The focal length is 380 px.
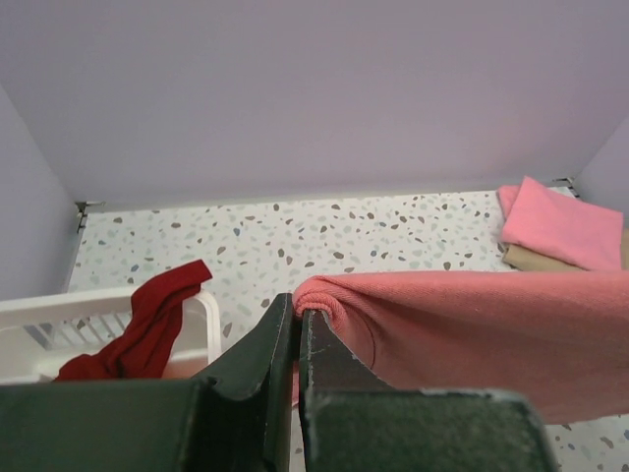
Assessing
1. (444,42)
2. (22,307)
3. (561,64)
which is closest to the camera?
(22,307)

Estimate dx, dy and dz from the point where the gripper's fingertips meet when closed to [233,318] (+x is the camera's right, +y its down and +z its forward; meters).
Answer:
(-0.142, 0.111, 0.511)

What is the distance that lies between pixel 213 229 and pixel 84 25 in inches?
15.28

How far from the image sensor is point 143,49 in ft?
1.876

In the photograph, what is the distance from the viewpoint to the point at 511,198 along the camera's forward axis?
0.862 meters

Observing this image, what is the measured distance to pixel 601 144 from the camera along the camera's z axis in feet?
2.922

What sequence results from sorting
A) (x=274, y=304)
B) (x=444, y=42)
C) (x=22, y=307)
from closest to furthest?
(x=274, y=304)
(x=22, y=307)
(x=444, y=42)

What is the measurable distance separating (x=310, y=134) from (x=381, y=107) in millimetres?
144

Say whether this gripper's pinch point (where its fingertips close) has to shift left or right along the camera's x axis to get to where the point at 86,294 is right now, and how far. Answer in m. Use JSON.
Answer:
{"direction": "left", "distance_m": 0.300}

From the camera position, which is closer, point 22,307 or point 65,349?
point 22,307

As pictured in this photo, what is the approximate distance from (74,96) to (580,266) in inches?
37.41

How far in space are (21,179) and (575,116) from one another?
42.04 inches

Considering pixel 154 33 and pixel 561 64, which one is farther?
pixel 561 64

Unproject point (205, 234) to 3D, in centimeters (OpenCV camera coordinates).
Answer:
(-22.9, -0.9, 76.4)

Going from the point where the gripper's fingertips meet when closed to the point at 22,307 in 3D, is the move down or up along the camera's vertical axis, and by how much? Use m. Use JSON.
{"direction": "down", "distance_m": 0.062}

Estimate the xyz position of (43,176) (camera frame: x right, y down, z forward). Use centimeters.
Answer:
(-50.2, -11.3, 68.6)

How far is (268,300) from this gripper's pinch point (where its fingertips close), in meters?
0.551

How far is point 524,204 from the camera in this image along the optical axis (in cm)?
81.9

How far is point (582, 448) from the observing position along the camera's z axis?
0.577 meters

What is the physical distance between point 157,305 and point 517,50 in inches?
28.19

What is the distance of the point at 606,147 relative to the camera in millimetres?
892

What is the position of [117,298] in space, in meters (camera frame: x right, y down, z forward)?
(-0.269, 0.078, 0.503)

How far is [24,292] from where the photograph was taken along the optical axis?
0.609 meters

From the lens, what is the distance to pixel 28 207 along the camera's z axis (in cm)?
63.7

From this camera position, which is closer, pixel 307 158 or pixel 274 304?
pixel 274 304

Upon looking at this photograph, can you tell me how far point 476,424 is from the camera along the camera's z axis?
1.24 inches

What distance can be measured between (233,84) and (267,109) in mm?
75
